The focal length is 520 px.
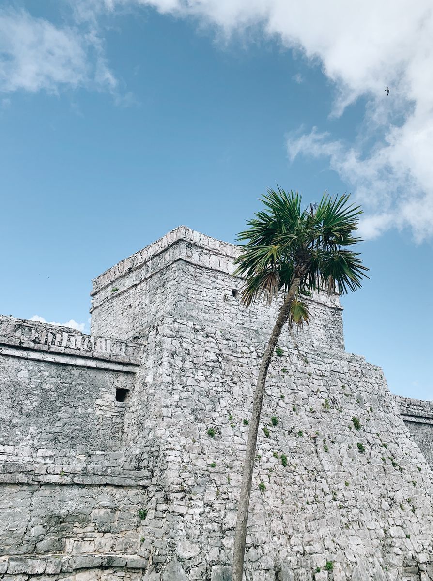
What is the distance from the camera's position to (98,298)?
15.8 metres

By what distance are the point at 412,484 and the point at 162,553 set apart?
7187 mm

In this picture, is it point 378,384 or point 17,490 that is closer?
point 17,490

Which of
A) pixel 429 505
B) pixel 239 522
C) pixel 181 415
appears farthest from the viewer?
pixel 429 505

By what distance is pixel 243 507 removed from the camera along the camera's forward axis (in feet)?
27.0

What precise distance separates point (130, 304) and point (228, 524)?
6.78 metres

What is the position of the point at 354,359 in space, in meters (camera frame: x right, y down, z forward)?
(3.89, 1.96, 14.66)

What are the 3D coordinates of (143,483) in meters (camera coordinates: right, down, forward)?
(-1.34, 3.52, 9.45)

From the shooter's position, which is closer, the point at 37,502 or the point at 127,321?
the point at 37,502

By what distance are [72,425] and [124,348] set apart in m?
2.10

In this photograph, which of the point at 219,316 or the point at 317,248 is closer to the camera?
the point at 317,248

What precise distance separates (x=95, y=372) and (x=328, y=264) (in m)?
5.47

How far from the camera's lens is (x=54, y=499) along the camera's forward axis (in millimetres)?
8586

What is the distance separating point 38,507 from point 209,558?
2975mm

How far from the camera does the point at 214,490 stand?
966cm

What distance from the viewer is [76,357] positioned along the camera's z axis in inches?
437

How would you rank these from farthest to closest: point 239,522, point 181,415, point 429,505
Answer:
point 429,505 > point 181,415 > point 239,522

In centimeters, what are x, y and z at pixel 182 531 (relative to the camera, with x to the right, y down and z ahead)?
(-57, 411, 883)

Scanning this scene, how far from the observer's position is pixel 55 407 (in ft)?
34.3

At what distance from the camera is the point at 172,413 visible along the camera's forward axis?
10180 mm

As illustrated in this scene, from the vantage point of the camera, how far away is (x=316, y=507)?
10734 millimetres

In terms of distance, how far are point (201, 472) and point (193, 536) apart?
3.86 feet

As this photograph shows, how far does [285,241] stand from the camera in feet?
32.9
